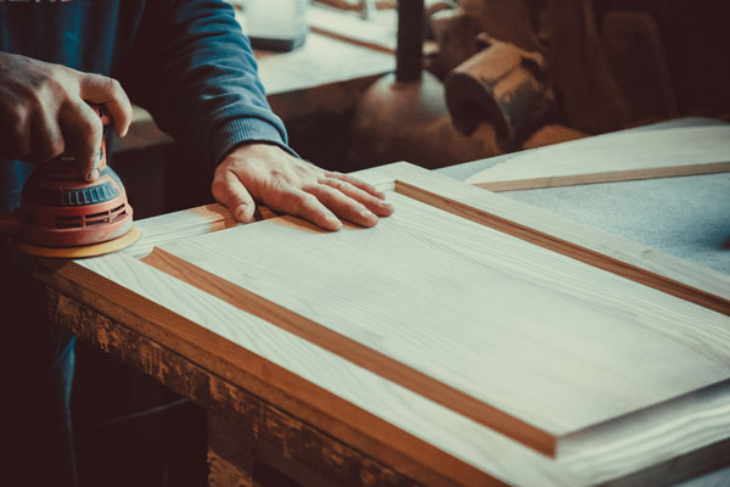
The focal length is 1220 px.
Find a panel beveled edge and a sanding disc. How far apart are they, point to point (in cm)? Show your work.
Panel beveled edge: at (357, 353), depth ≈ 108.4 cm
Sanding disc: at (84, 248), depth ≈ 123.3 cm
Offset in the image plane ≈ 29.2 cm
Depth offset = 123.3 − 108.4 = 14.9 cm
Distance = √(offset in the image plane² + depth offset²) = √(29.2² + 14.9²) = 32.8 cm
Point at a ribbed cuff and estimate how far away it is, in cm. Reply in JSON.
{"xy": [245, 136], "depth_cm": 141.4}
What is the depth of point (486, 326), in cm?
111.8
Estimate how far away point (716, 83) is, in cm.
201.9
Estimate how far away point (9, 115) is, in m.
1.139
